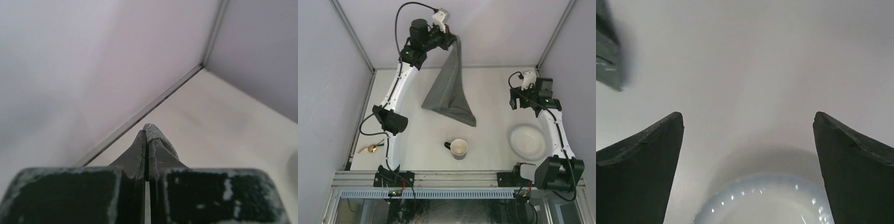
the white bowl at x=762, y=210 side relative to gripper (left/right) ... right
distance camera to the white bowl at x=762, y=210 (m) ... 0.323
